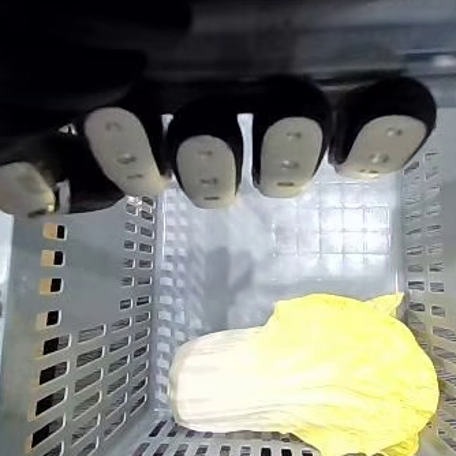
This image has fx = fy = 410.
Determine the length of the crinkled yellow-white napa cabbage seen at x=303, y=374.
A) 28.6cm
B) 43.9cm
C) 18.6cm
D) 12.1cm
=> C
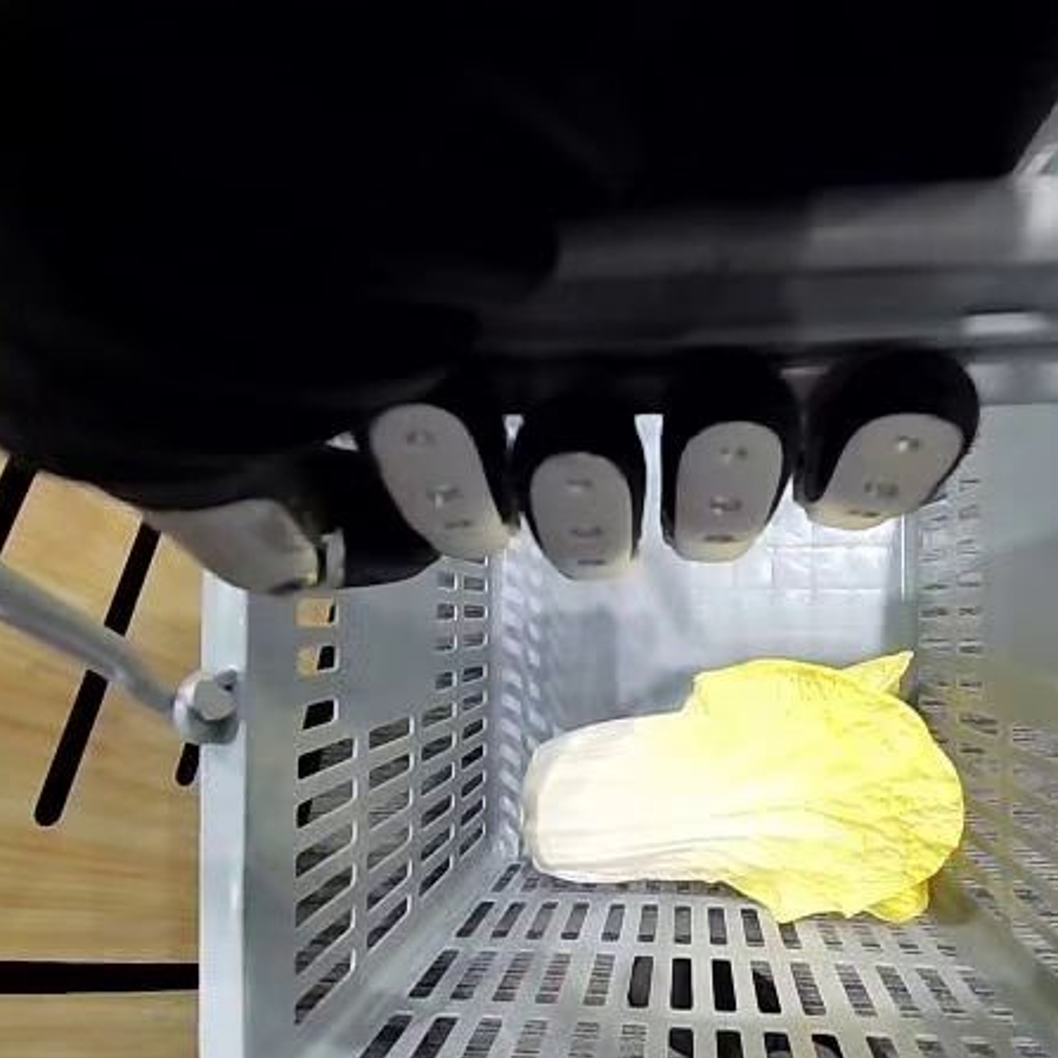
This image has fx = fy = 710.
Determine the length of the yellow-white cabbage seen at x=760, y=794.
A) 37.4cm
B) 18.3cm
=> B
